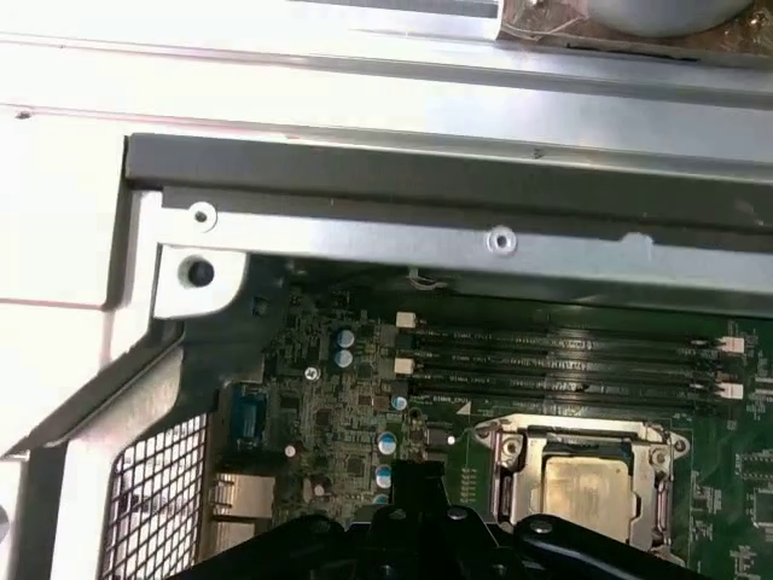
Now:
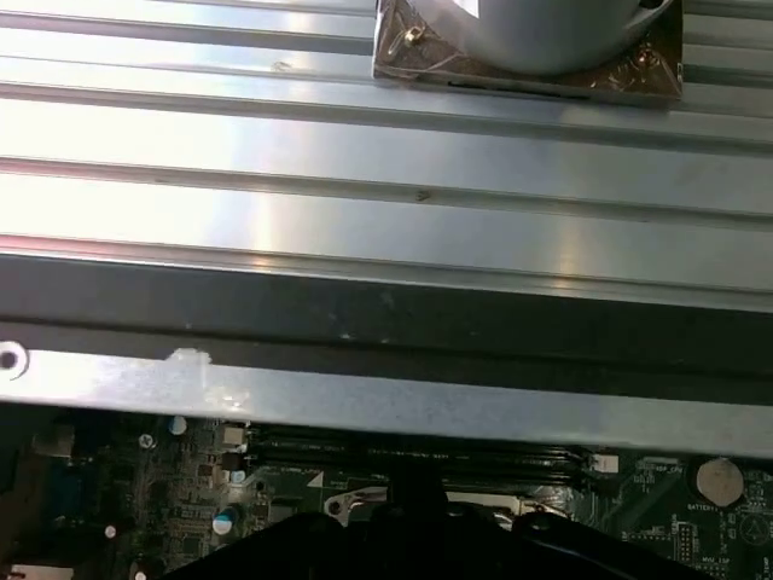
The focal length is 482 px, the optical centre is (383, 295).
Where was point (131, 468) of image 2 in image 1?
[296, 398]
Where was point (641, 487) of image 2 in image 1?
[753, 415]
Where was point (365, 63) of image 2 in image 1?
[491, 25]
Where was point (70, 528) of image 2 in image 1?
[249, 450]
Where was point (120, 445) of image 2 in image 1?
[286, 378]
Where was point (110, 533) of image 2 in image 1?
[289, 452]
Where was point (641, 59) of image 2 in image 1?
[753, 21]
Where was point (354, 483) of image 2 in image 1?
[498, 411]
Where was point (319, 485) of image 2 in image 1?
[467, 412]
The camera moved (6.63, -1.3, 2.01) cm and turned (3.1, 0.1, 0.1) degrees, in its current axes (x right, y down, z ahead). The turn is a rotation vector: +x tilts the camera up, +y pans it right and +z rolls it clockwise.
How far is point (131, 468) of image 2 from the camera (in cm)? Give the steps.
In image 1: (296, 398)
Lens distortion: small
Without the rotation = (296, 398) rotated by (-3.1, -0.1, -0.1) degrees = (294, 426)
Parallax in x = 294 - 131 = 163 px
Pixels from centre = 294 - 383 = -89 px
Depth = (focal length · move right - pixels from centre · move ahead) / parallax = (482 · 6.63 - (-89) · 2.01) / 163 = (3195.66 - (-178.89)) / 163 = 3374.55 / 163 = 20.7 cm
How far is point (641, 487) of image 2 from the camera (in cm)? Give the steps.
In image 1: (753, 415)
Lens distortion: small
Without the rotation = (753, 415) rotated by (-3.1, -0.1, -0.1) degrees = (757, 442)
Parallax in x = 757 - 641 = 116 px
Pixels from centre = 757 - 383 = 374 px
Depth = (focal length · move right - pixels from centre · move ahead) / parallax = (482 · 6.63 - 374 · 2.01) / 116 = (3195.66 - 751.74) / 116 = 2443.92 / 116 = 21.1 cm
